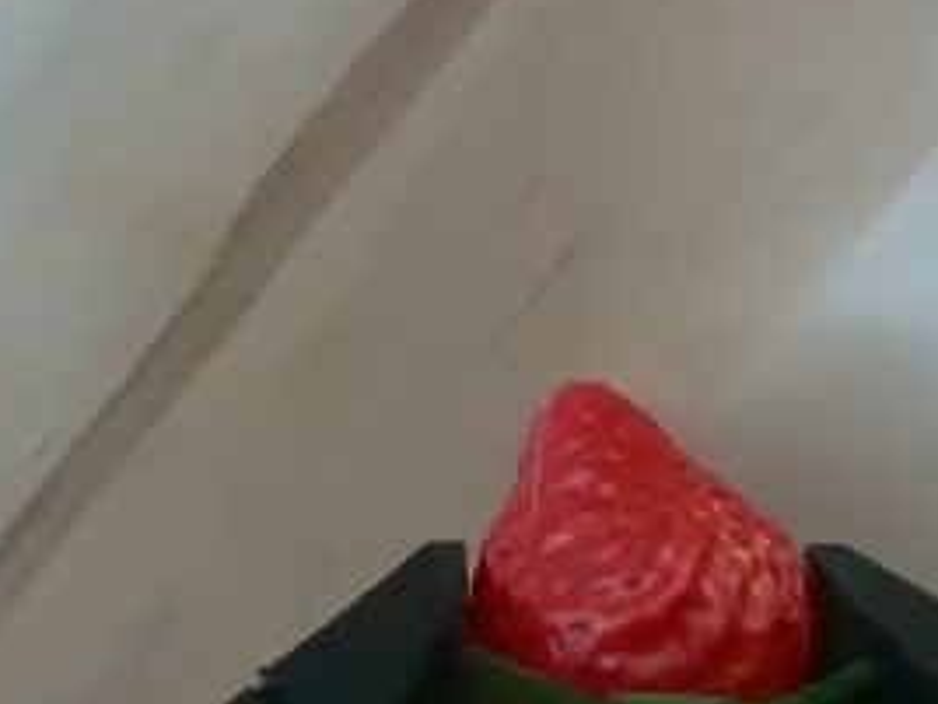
- Jaw opening for the red fruit at pixel (638, 590)? Report lengths in cm. Roughly is fine.
- 3 centimetres
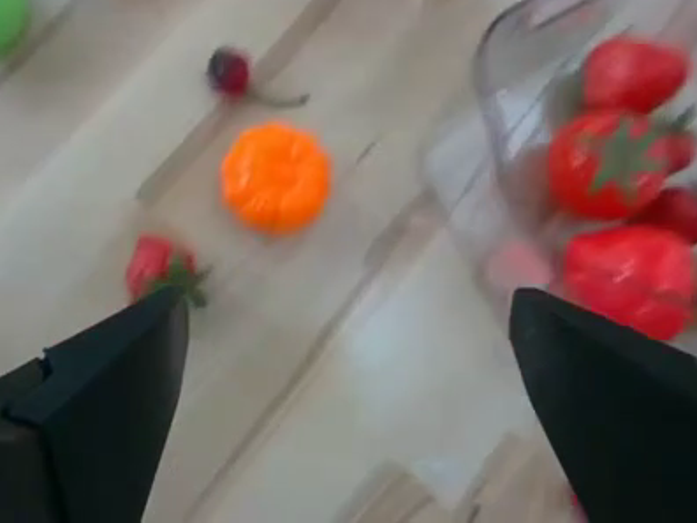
- Jaw opening for the orange pumpkin at pixel (278, 162)? Report lengths in cm. Roughly is fine.
- 5 centimetres
